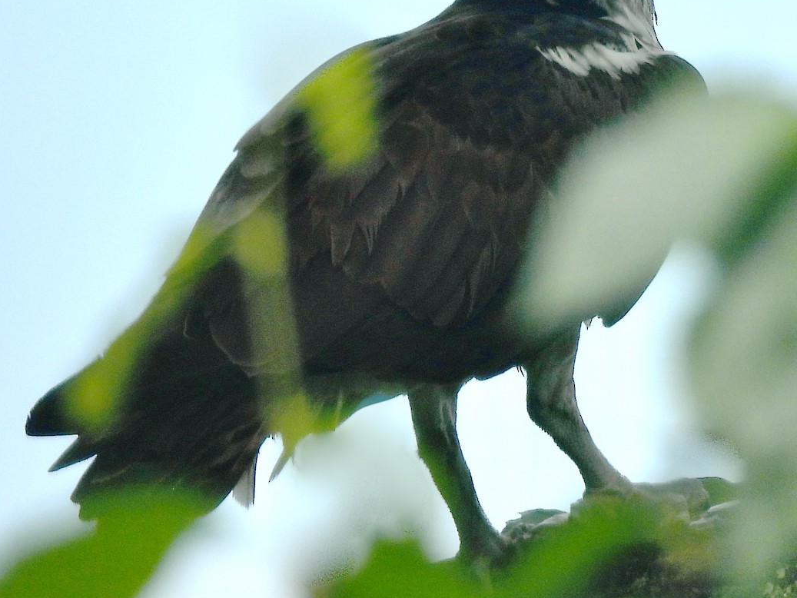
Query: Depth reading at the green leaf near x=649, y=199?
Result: 20.8 in
